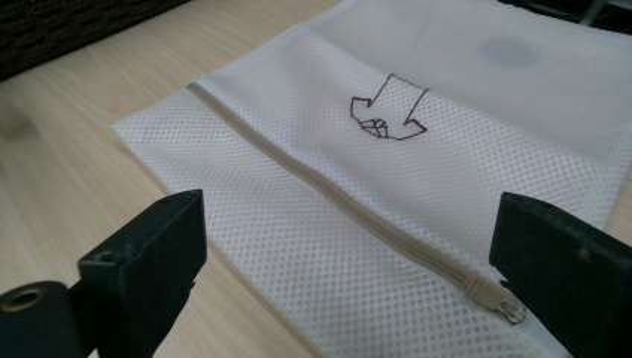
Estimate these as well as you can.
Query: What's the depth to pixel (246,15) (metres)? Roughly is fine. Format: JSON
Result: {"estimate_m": 0.35}
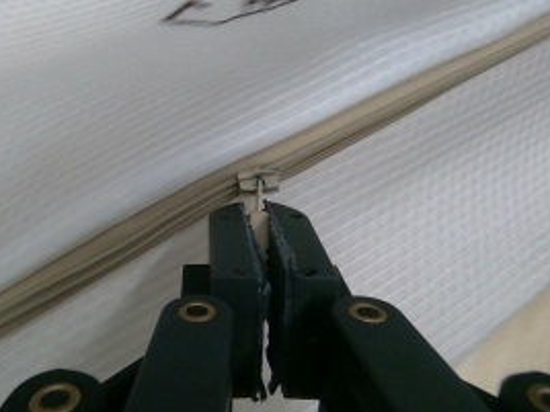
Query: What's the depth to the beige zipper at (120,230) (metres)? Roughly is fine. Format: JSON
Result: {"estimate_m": 0.10}
